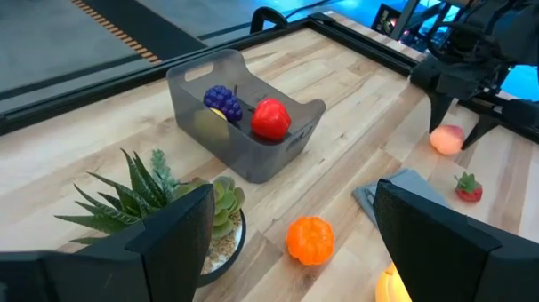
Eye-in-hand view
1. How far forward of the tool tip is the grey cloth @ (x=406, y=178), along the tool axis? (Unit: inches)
11 inches more.
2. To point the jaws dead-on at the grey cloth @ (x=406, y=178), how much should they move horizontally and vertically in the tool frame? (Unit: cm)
Move the gripper 20 centimeters to the right and 13 centimeters down.
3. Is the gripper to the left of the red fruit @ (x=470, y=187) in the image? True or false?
true
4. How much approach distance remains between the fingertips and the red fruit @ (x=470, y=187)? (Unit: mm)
Still 272 millimeters.
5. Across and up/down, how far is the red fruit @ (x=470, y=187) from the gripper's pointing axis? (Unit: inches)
To line the gripper up with the red fruit @ (x=470, y=187) in its own frame, it should move 11 inches to the right and 6 inches down.
